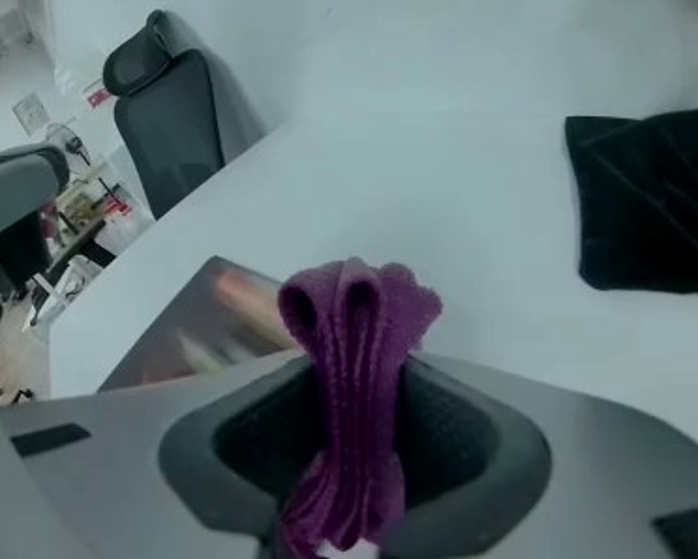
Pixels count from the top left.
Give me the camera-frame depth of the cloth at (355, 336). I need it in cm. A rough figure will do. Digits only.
10

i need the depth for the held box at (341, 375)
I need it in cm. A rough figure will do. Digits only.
Not in frame

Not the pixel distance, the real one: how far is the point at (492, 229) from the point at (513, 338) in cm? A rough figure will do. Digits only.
9

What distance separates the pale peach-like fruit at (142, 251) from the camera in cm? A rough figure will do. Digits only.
Not in view

